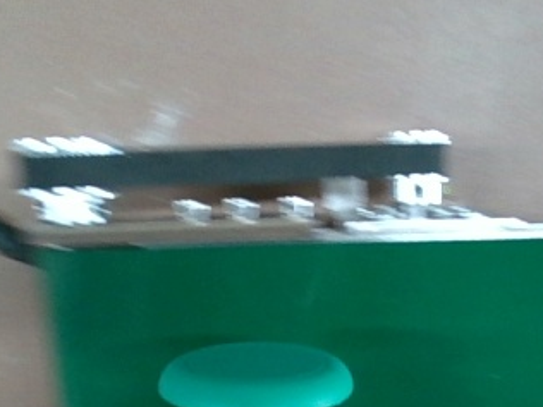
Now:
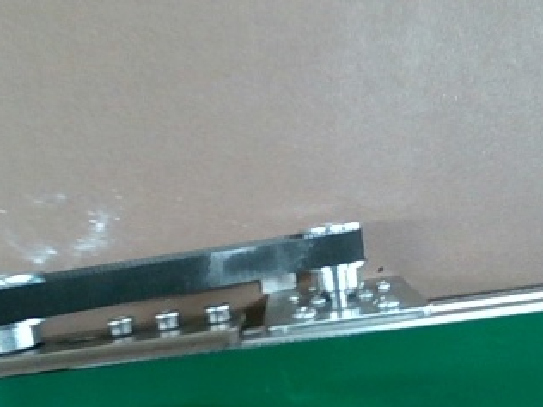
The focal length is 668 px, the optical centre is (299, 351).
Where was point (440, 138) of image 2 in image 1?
[530, 64]
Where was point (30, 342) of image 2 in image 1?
[97, 217]
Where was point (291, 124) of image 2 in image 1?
[377, 32]
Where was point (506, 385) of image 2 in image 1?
out of view
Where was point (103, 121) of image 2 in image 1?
[183, 8]
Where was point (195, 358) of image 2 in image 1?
[270, 247]
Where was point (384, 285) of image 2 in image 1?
[458, 208]
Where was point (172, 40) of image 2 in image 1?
out of view
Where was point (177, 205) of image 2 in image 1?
[249, 106]
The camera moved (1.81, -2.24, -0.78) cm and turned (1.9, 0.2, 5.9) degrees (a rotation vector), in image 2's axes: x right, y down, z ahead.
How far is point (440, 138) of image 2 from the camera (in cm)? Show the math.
Match in image 1: (530, 64)
Lens distortion: small
Without the rotation = (530, 64) rotated by (-1.9, -0.2, -5.9) degrees = (495, 69)
Parallax in y = 69 − 138 = -69 px
Pixels from centre = 69 − 351 = -282 px
Depth = (focal length × move down − pixels from centre × move ahead) ÷ parallax = (668 × (-2.24) − (-282) × (-0.78)) ÷ (-69) = (-1496.32 − 219.96) ÷ (-69) = -1716.28 ÷ (-69) = 24.9 cm
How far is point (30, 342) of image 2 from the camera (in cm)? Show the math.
Match in image 1: (97, 217)
Lens distortion: small
Without the rotation = (97, 217) rotated by (-1.9, -0.2, -5.9) degrees = (84, 261)
Parallax in y = 261 − 342 = -81 px
Pixels from centre = 261 − 351 = -90 px
Depth = (focal length × move down − pixels from centre × move ahead) ÷ parallax = (668 × (-2.24) − (-90) × (-0.78)) ÷ (-81) = (-1496.32 − 70.2) ÷ (-81) = -1566.52 ÷ (-81) = 19.3 cm
